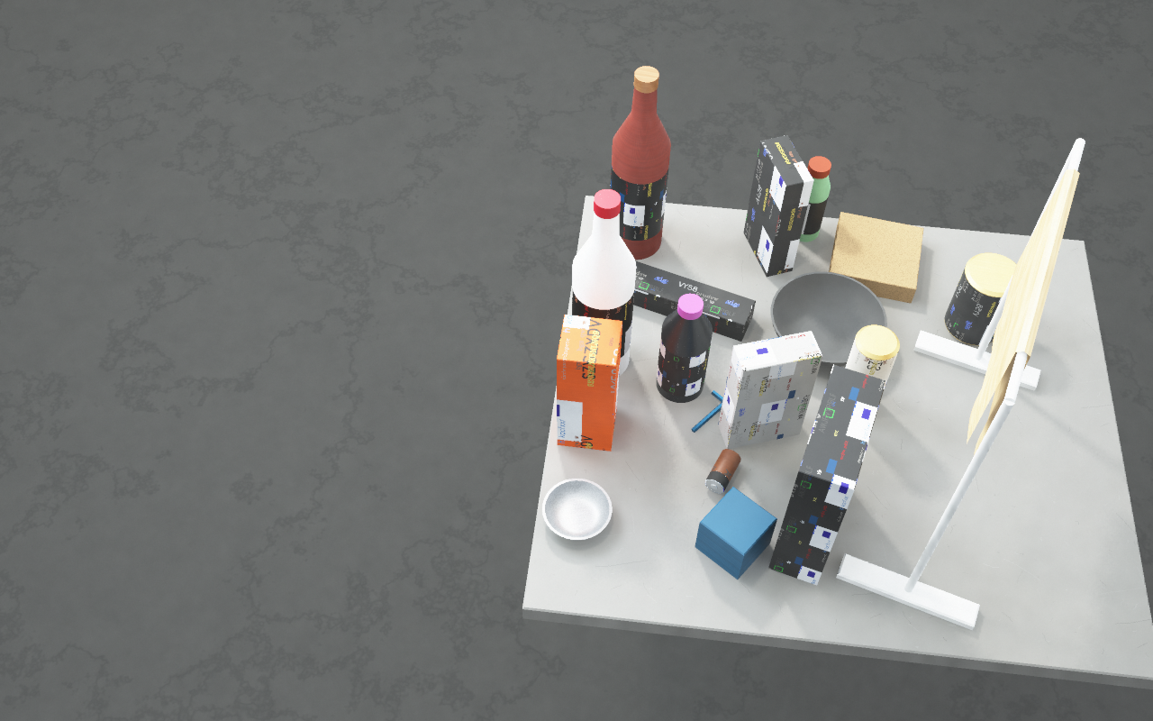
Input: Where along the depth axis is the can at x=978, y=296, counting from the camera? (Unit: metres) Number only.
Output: 1.52
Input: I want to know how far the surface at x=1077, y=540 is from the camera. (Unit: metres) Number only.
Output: 1.43
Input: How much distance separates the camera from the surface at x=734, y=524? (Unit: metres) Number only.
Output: 1.36
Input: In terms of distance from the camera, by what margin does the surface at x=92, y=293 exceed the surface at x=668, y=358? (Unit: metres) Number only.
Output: 1.04
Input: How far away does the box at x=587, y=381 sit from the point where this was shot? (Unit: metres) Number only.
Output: 1.38
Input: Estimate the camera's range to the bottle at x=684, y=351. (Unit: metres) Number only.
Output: 1.45
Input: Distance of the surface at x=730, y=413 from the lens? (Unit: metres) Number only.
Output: 1.45
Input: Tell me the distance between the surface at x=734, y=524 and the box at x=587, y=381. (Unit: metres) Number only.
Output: 0.23
